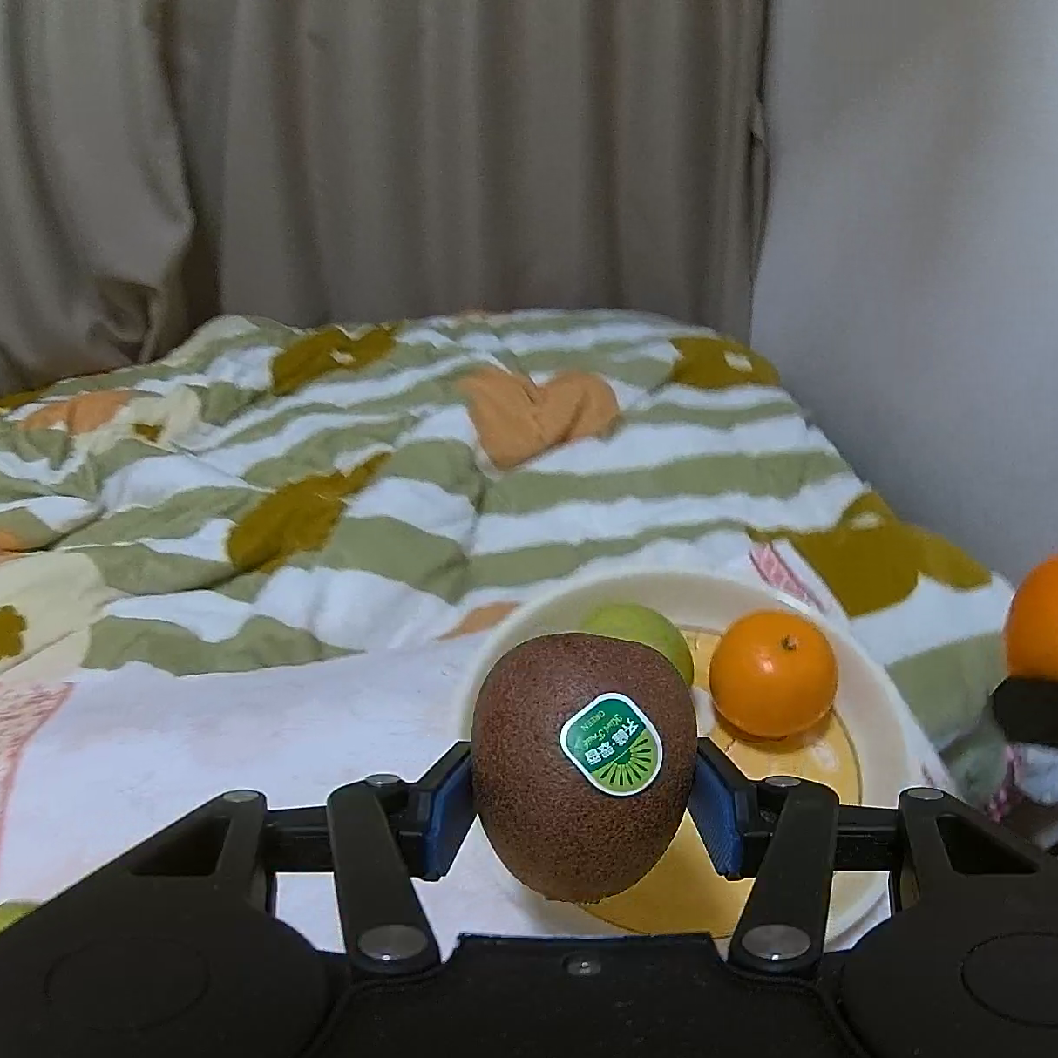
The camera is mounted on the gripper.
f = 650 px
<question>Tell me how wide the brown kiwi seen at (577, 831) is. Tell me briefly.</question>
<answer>4.5 cm or so.</answer>
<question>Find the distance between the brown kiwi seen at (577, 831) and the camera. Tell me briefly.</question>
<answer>Its depth is about 12.2 cm.</answer>
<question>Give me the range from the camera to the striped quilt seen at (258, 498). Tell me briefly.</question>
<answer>It's 69.1 cm away.</answer>
